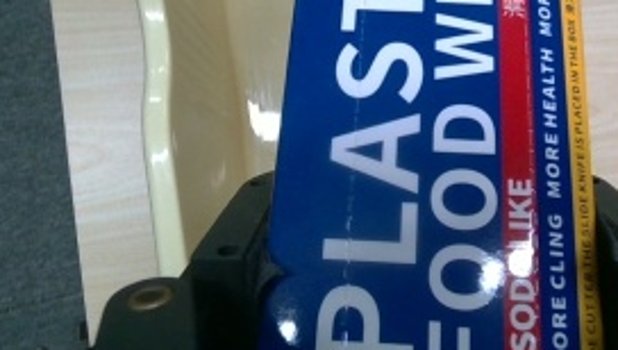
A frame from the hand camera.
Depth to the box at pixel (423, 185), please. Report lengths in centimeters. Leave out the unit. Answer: 8.2
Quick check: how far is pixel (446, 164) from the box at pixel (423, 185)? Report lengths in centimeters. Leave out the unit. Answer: 0.5
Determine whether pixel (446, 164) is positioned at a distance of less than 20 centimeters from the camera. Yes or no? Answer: Yes.
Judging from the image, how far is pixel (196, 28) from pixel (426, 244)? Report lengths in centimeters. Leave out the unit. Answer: 20.3
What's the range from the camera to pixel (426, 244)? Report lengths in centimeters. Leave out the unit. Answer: 7.9
